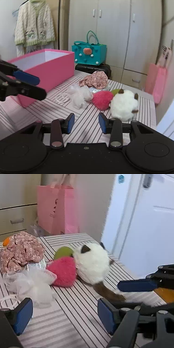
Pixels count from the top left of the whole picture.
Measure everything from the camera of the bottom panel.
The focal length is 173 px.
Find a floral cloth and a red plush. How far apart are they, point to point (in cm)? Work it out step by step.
Floral cloth: pixel (22, 255), depth ≈ 33.4 cm
Red plush: pixel (62, 272), depth ≈ 31.9 cm
Offset in the image plane ≈ 8.6 cm
Depth offset = 33.4 − 31.9 = 1.5 cm
Straight-line distance = √(offset in the image plane² + depth offset²) = √(8.6² + 1.5²) = 8.7 cm
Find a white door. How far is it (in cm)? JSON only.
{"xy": [165, 195], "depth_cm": 74.5}
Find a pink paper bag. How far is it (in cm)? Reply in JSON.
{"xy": [55, 211], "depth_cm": 86.8}
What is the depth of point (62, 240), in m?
0.495
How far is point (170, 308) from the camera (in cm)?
15.0
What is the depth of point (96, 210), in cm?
72.6
